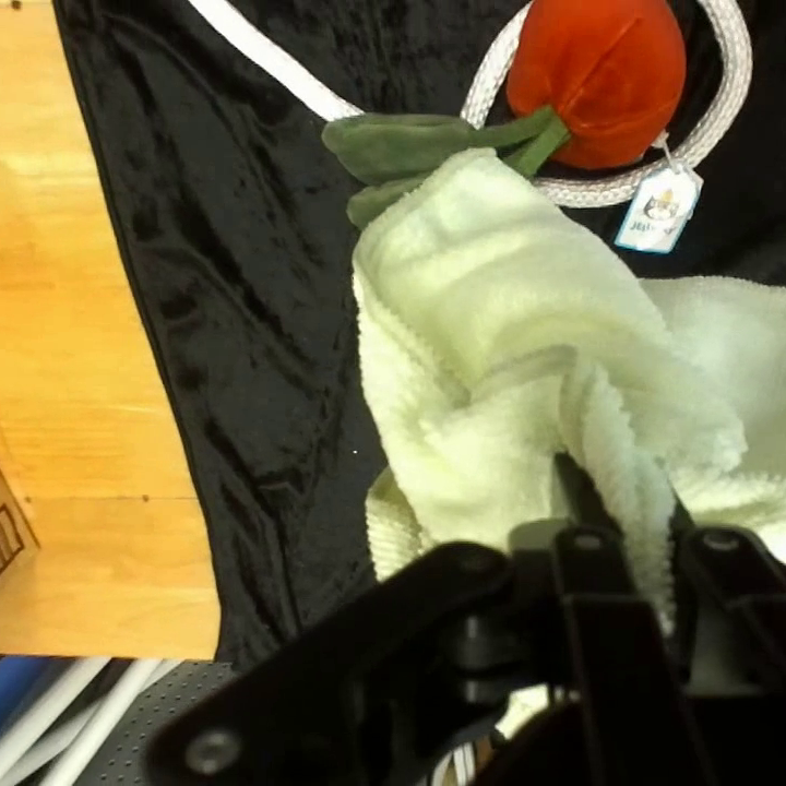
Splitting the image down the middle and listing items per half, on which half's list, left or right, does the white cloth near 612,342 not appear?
Left.
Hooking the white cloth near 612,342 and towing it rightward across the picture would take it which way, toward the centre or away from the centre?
Away from the centre.
